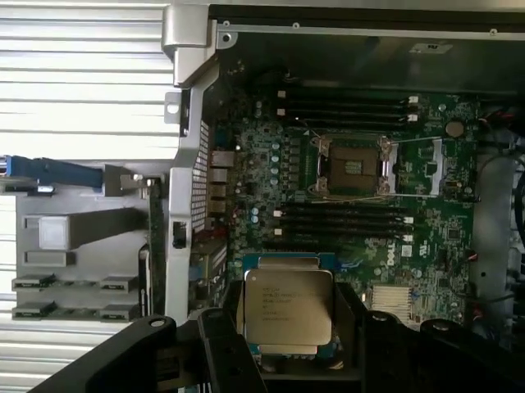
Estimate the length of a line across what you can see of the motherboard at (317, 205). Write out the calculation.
Physical size ≈ 29.2 cm
Edge pixels: (225, 203), (473, 211)
Size in pixels = √((473 - 225)² + (211 - 203)²) = 248 px
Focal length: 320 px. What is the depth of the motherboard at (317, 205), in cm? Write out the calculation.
Distance from the camera = focal length · physical size / size in pixels = 320 · 29.2 / 248 = 37.7 cm
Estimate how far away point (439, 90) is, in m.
0.367
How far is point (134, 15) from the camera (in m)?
0.409
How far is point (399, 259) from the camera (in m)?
0.379
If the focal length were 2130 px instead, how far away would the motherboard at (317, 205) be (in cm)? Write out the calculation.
Distance from the camera = focal length · physical size / size in pixels = 2130 · 29.2 / 248 = 250.8 cm
